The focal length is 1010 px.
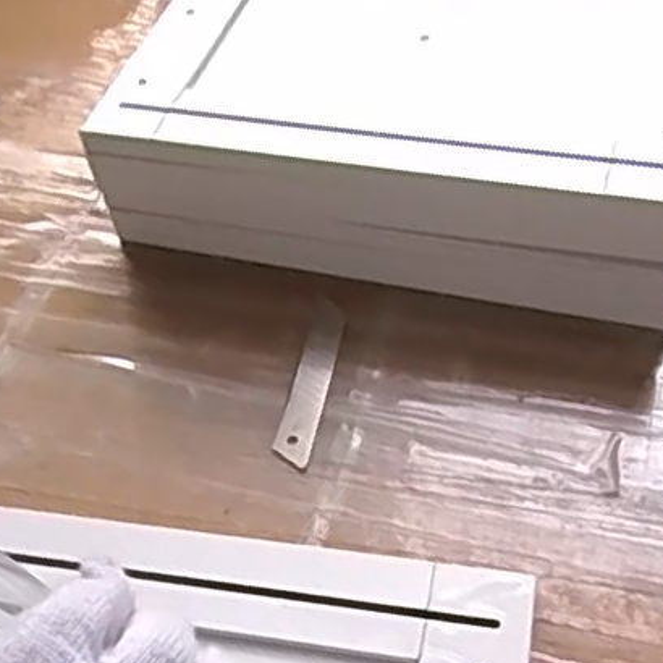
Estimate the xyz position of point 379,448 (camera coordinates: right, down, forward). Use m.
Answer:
(0.021, 0.053, 0.446)

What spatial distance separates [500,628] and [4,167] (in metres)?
0.414

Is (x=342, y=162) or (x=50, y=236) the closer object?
(x=342, y=162)

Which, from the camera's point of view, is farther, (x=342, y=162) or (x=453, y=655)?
(x=342, y=162)

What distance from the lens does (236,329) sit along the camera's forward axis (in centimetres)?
51.0

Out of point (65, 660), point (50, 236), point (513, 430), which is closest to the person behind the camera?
point (65, 660)

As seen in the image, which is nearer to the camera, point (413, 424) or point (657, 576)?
point (657, 576)

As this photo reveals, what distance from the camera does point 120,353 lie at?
507mm

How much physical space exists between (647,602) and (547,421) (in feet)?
0.309

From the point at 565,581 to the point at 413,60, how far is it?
27.3cm

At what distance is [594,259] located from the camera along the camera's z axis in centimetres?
45.9

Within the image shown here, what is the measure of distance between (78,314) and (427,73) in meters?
0.216

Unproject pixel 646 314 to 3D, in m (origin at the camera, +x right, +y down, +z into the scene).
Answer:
(0.146, -0.008, 0.468)

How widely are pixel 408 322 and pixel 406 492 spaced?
101 millimetres

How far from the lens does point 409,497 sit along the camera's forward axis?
42.8 cm

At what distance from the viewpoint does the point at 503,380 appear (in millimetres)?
469

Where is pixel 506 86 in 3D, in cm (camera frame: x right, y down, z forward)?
(8.5, -11.8, 49.6)

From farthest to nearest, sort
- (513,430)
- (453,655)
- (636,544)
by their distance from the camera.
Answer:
(513,430) > (636,544) > (453,655)

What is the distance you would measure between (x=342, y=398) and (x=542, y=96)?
6.81 inches

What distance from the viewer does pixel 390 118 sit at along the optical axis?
492mm

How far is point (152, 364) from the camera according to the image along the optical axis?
0.499 metres

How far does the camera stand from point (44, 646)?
23.4 cm

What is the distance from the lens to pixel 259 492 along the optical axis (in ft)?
1.428
